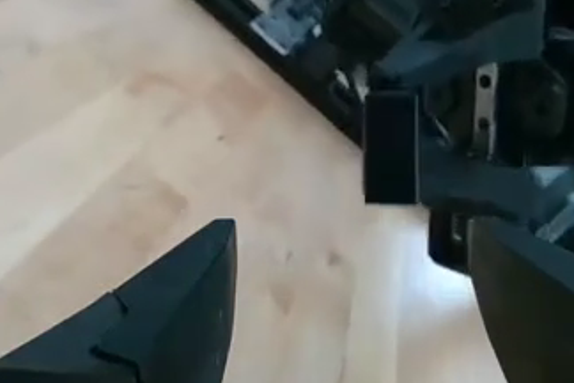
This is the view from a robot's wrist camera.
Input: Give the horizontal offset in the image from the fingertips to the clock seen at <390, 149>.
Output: For the fingers to line up with the clock seen at <390, 149>, the hand should shift 1.7 centimetres to the right.
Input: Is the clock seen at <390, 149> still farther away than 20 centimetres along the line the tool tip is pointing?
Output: no
